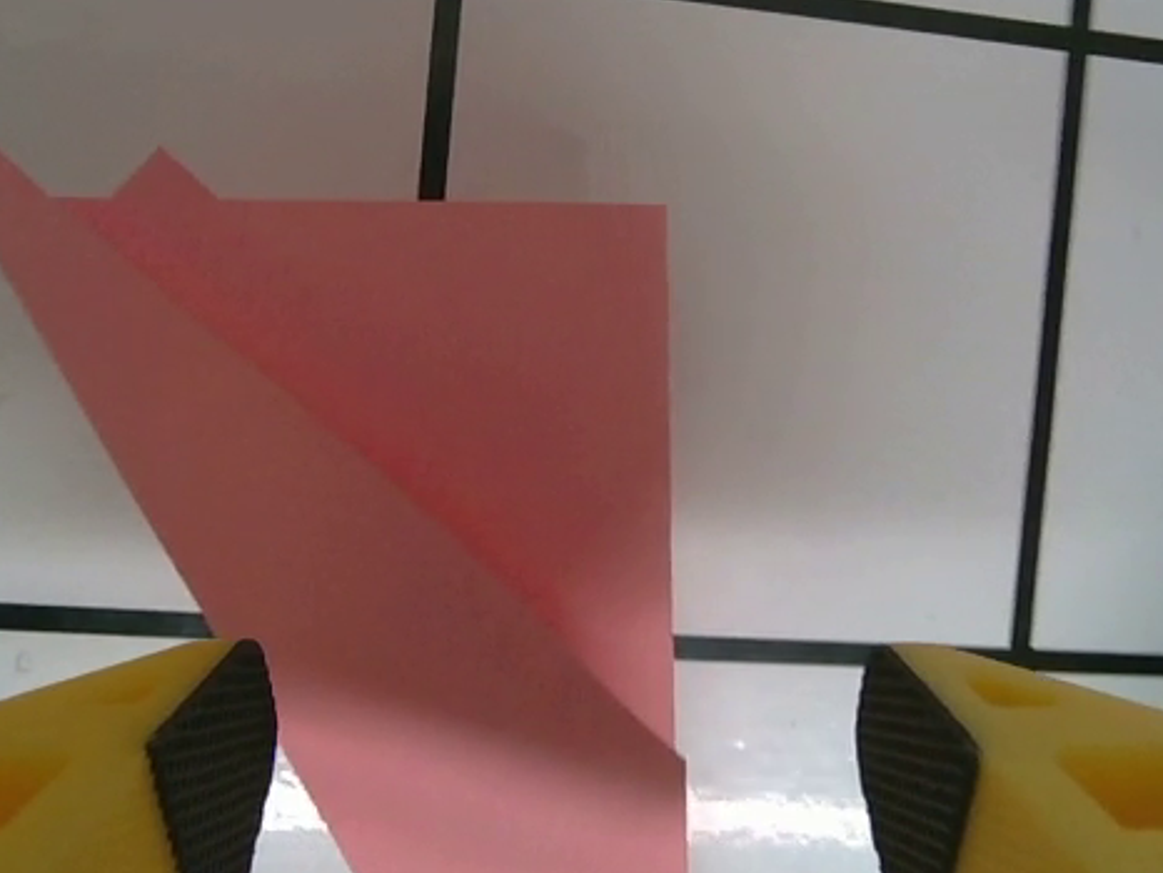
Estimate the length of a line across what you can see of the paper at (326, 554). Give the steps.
True size ≈ 8.9 cm
Edges: (315, 202), (336, 838)
Size in the image = √((336 − 315)² + (838 − 202)²) = 636 px
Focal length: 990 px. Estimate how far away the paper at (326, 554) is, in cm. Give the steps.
Distance from the camera = focal length × true size / size in the image = 990 × 8.9 / 636 = 13.9 cm
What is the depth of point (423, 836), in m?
0.136
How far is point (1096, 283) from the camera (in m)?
0.158
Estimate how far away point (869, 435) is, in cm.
15.4
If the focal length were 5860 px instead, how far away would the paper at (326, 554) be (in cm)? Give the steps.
Distance from the camera = focal length × true size / size in the image = 5860 × 8.9 / 636 = 82.0 cm
